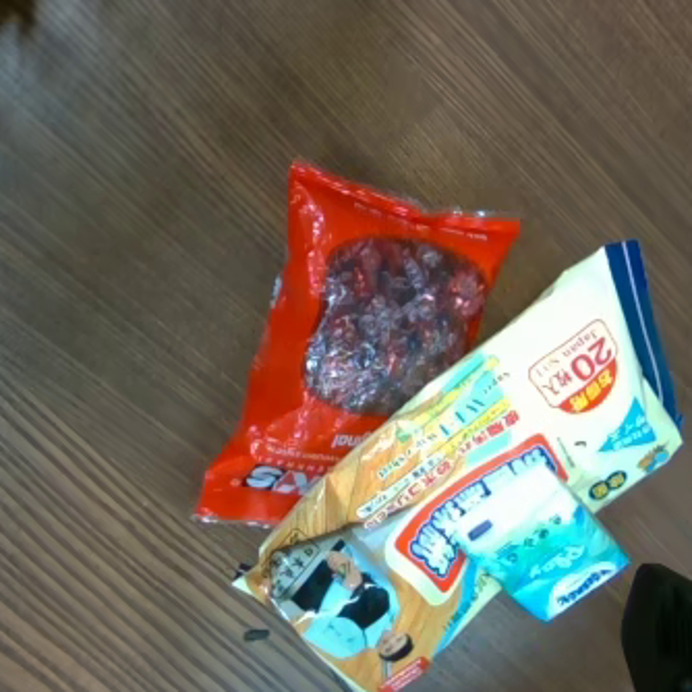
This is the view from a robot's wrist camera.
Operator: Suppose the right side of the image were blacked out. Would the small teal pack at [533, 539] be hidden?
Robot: yes
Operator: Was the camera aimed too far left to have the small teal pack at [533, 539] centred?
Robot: yes
